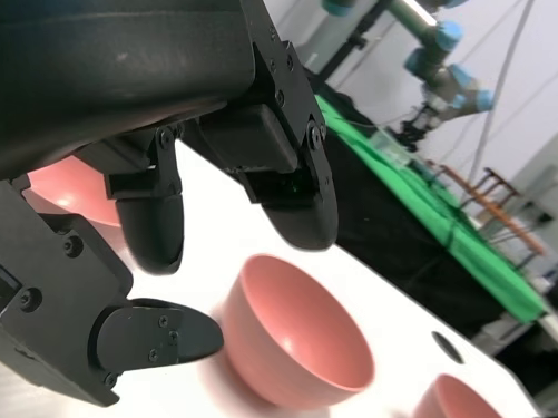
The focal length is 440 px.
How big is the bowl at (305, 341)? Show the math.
Actual size ≈ 9.5 cm
Edges: (234, 284), (347, 397)
Size in the image = sqrt((347 - 234)^2 + (397 - 284)^2) = 160 px
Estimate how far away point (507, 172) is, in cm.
220.8
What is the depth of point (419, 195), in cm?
105.4
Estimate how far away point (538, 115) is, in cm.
211.9
